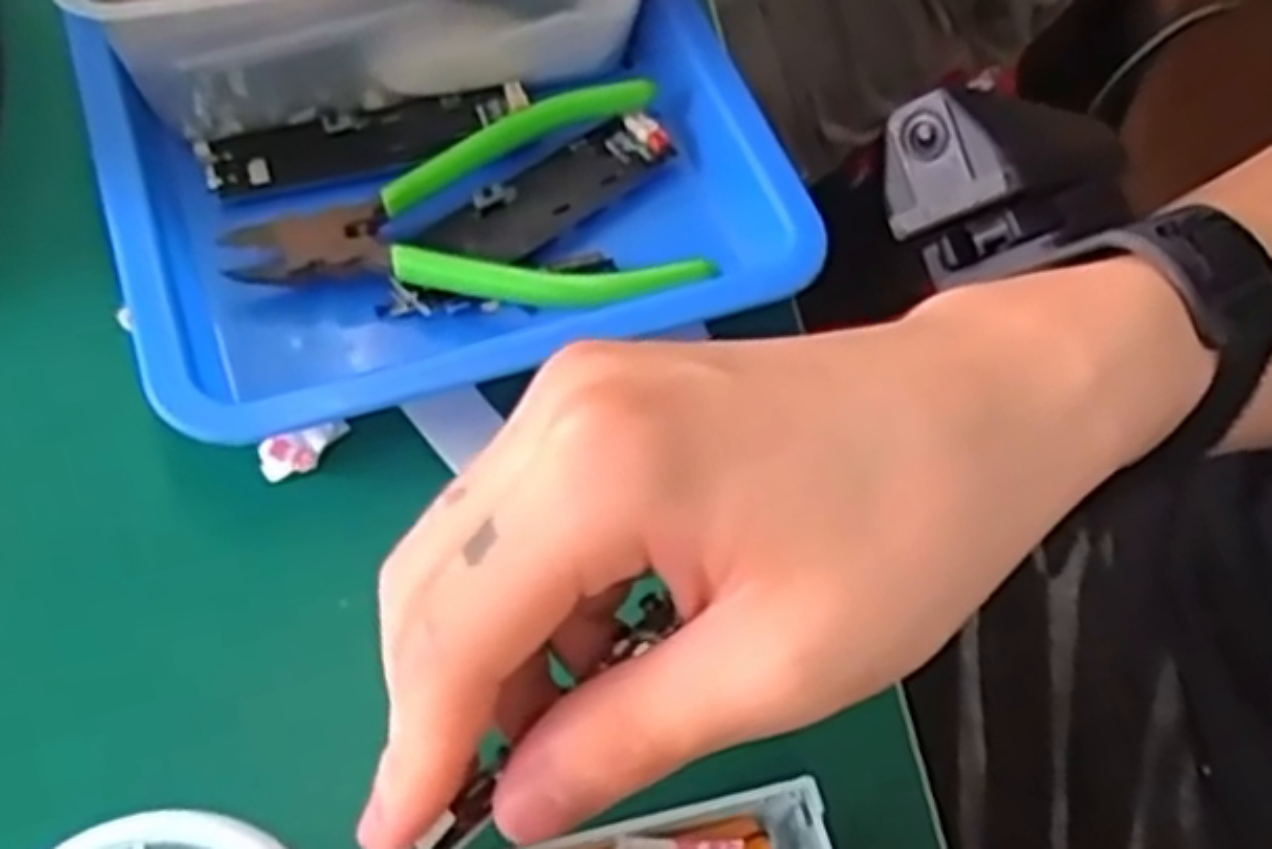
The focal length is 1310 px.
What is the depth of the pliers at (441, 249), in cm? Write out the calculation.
Edge pixels: (231, 276), (665, 132)
Physical size parallel to the image plane: about 12.2 cm
Apparent size = sqrt((665 - 231)^2 + (276 - 132)^2) = 457 px
Depth = focal length * physical size / apparent size = 1310 * 12.2 / 457 = 35.0 cm
